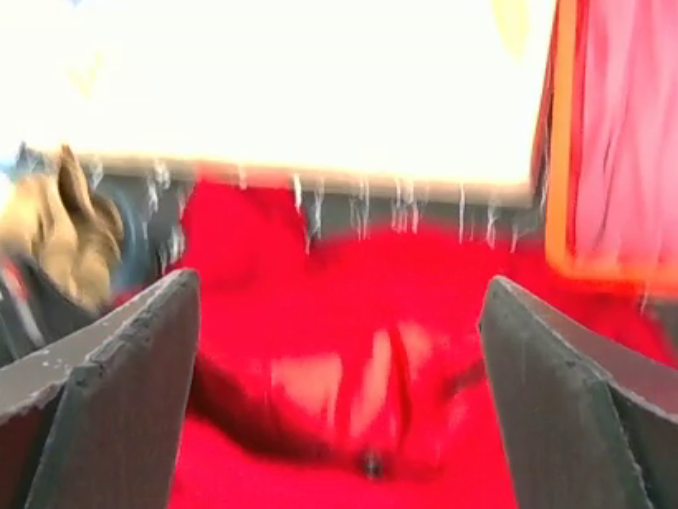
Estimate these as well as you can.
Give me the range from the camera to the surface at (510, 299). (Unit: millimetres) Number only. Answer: 126
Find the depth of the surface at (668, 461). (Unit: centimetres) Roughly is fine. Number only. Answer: 6
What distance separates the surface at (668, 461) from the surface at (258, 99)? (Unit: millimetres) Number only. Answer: 662
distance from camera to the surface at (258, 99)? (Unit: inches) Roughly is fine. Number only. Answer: 27
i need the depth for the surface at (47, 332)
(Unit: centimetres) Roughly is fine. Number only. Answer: 38
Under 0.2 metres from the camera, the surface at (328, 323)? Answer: no
